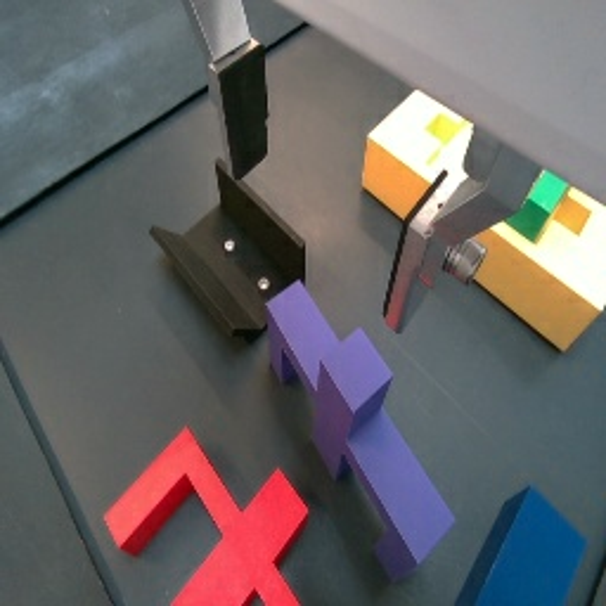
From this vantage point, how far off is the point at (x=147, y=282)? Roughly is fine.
Estimated at 14 inches.
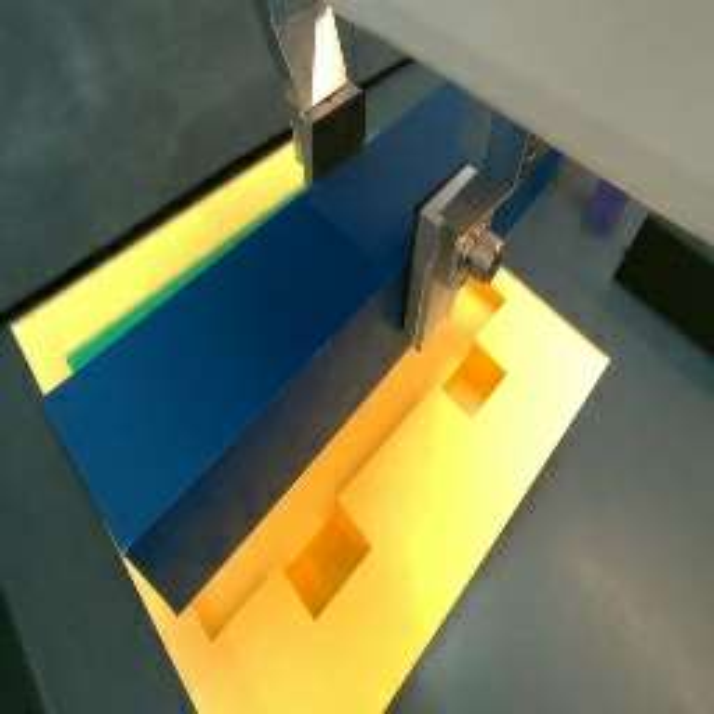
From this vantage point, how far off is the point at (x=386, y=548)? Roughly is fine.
Estimated at 7 inches.
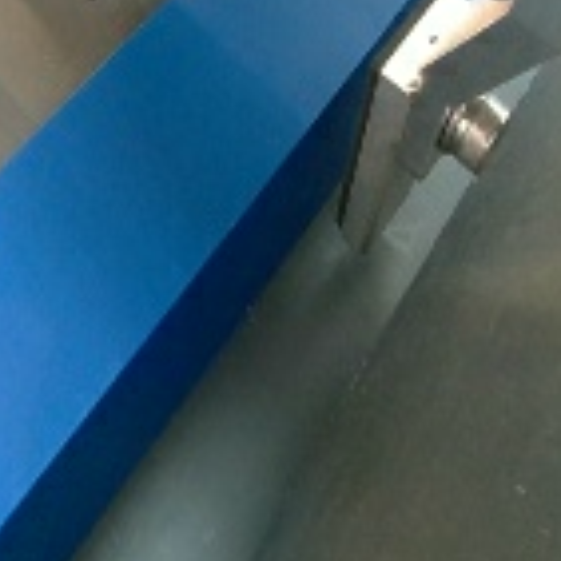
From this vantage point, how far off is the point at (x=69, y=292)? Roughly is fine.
Estimated at 4 inches.
